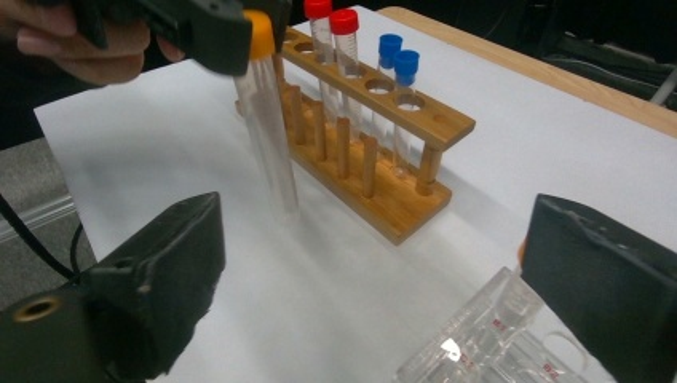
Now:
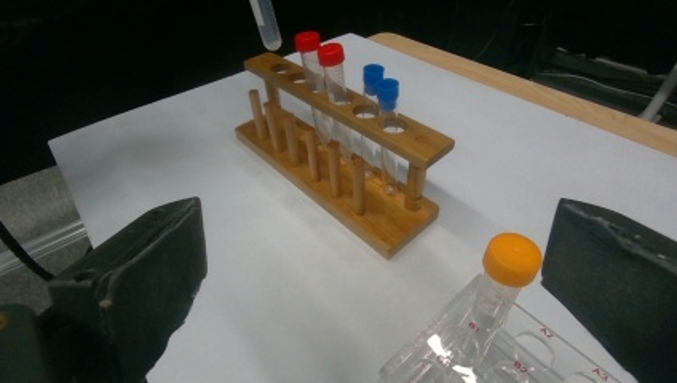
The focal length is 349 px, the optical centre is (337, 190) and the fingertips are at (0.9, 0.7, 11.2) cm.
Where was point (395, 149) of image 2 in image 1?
[411, 128]
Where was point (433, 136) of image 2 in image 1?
[452, 115]
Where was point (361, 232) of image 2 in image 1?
[369, 216]
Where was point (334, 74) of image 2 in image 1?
[346, 44]
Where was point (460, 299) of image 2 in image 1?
[483, 293]
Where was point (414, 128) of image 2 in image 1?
[431, 106]
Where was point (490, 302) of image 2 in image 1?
[517, 299]
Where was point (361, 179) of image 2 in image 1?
[372, 160]
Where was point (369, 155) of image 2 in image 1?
[379, 135]
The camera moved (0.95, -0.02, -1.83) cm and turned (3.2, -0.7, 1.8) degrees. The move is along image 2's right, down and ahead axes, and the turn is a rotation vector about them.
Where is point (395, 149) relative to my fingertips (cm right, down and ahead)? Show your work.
Same point in image 1: (411, 128)
Lens distortion: small
Corrected for the turn = (411, 128) rotated by (-3.2, 0.7, -1.8) degrees = (413, 145)
Parallax in x = 413 - 395 = 18 px
Pixels from centre = 413 - 337 = 76 px
Depth = (focal length * move right - pixels from centre * move ahead) / parallax = (349 * 0.95 - 76 * (-1.83)) / 18 = (331.55 - (-139.08)) / 18 = 470.63 / 18 = 26.1 cm
Right of the camera = (x - centre x) * depth / focal length = (395 - 337) * 26.1 / 349 = 4.3 cm
Down from the camera = (y - centre y) * depth / focal length = (149 - 190) * 26.1 / 349 = -3.1 cm
Offset = (right, down, depth) - fingertips = (4.3, -3.1, 26.1) - (0.9, 0.7, 11.2) = (3.4, -3.8, 14.9) cm
If I closed now, would that point be between the fingertips? no
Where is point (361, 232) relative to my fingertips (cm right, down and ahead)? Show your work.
Same point in image 1: (369, 216)
Lens distortion: small
Corrected for the turn = (369, 216) rotated by (-3.2, 0.7, -1.8) degrees = (375, 235)
Parallax in x = 375 - 361 = 14 px
Pixels from centre = 375 - 337 = 38 px
Depth = (focal length * move right - pixels from centre * move ahead) / parallax = (349 * 0.95 - 38 * (-1.83)) / 14 = (331.55 - (-69.54)) / 14 = 401.09 / 14 = 28.6 cm
Right of the camera = (x - centre x) * depth / focal length = (361 - 337) * 28.6 / 349 = 2.0 cm
Down from the camera = (y - centre y) * depth / focal length = (232 - 190) * 28.6 / 349 = 3.4 cm
Offset = (right, down, depth) - fingertips = (2.0, 3.4, 28.6) - (0.9, 0.7, 11.2) = (1.1, 2.7, 17.4) cm
If I closed now, would that point be between the fingertips? no
